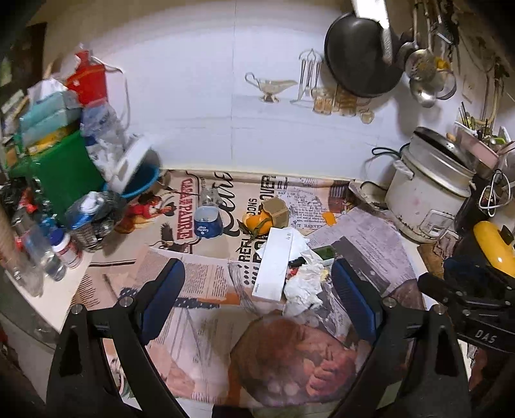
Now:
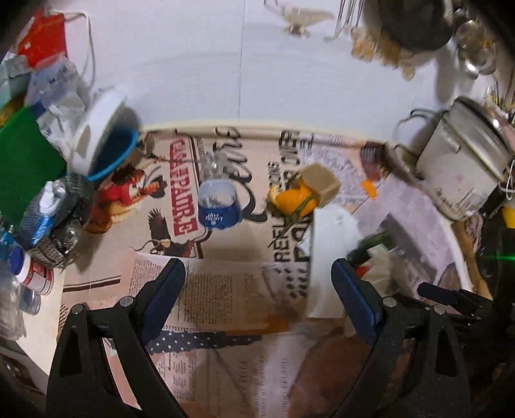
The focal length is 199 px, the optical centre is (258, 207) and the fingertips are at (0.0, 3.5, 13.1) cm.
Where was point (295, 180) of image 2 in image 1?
[261, 209]
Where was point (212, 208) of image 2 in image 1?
[200, 222]
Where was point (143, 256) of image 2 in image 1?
[153, 249]
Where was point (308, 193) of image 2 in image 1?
[266, 216]
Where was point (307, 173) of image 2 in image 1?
[268, 203]
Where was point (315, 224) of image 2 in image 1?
[268, 237]
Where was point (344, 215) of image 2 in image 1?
[294, 233]
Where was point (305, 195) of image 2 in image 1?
[263, 217]
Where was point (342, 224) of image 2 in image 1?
[290, 239]
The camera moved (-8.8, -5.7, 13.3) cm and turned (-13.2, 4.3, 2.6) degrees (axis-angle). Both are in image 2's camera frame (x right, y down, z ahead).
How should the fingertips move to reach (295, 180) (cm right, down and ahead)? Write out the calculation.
Match in image 1: (261, 209)
Lens distortion: small
With the camera's turn undone = (261, 209) rotated by (13.2, -4.3, -2.6) degrees = (245, 163)
Parallax in x = 245 - 295 = -50 px
Pixels from centre = 245 - 258 = -13 px
Depth = (focal length × move right - pixels from centre × move ahead) / parallax = (199 × (-8.8) - (-13) × 13.3) / (-50) = (-1751.2 - (-172.9)) / (-50) = -1578.3 / (-50) = 31.6 cm
Right of the camera = (x - centre x) × depth / focal length = (295 - 258) × 31.6 / 199 = 5.9 cm
Down from the camera = (y - centre y) × depth / focal length = (180 - 207) × 31.6 / 199 = -4.3 cm
From the fingertips = (right, down, depth) - fingertips = (5.9, -4.3, 31.6) - (0.0, 3.5, 13.1) = (5.9, -7.8, 18.5) cm
Between the fingers? no
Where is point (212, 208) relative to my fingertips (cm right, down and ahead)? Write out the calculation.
Match in image 1: (200, 222)
Lens distortion: small
With the camera's turn undone = (200, 222) rotated by (13.2, -4.3, -2.6) degrees = (183, 179)
Parallax in x = 183 - 212 = -29 px
Pixels from centre = 183 - 258 = -75 px
Depth = (focal length × move right - pixels from centre × move ahead) / parallax = (199 × (-8.8) - (-75) × 13.3) / (-29) = (-1751.2 - (-997.5)) / (-29) = -753.7 / (-29) = 26.0 cm
Right of the camera = (x - centre x) × depth / focal length = (212 - 258) × 26.0 / 199 = -6.0 cm
Down from the camera = (y - centre y) × depth / focal length = (208 - 207) × 26.0 / 199 = 0.1 cm
From the fingertips = (right, down, depth) - fingertips = (-6.0, 0.1, 26.0) - (0.0, 3.5, 13.1) = (-6.0, -3.4, 12.9) cm
Between the fingers? no
